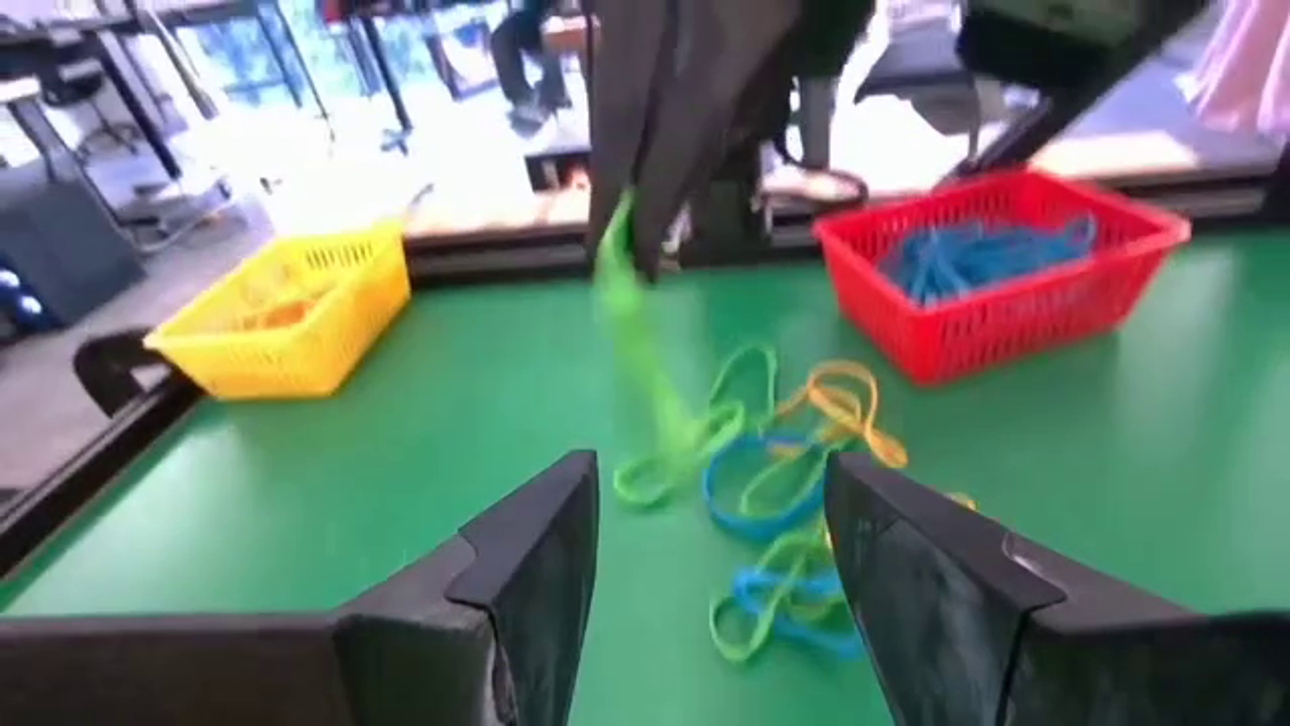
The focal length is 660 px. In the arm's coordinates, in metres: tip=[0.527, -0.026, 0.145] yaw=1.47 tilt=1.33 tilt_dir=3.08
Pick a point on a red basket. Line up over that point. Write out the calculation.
Red basket: at (1008, 255)
Spot straight below the gripper: below the image
Gap right in the image ≈ 0.173 m
Gap up in the image ≈ 0.253 m
Image right, in the arm's axes = (cos(yaw), sin(yaw)) = (cos(1.47), sin(1.47)) = (0.101, 0.995)
Image up, in the arm's axes = (-sin(yaw), cos(yaw)) = (-0.995, 0.101)
Move = gap right · image right + gap up · image up = 0.173 · (0.101, 0.995) + 0.253 · (-0.995, 0.101) = (-0.234, 0.198) m
Target = tip + move = (0.527, -0.026) + (-0.234, 0.198) = (0.293, 0.172) m
Distance to move = √((-0.234)² + 0.198²) = 0.307 m
Lined up before moving (within 0.02 m)? 0.307 ≥ 0.02, so no
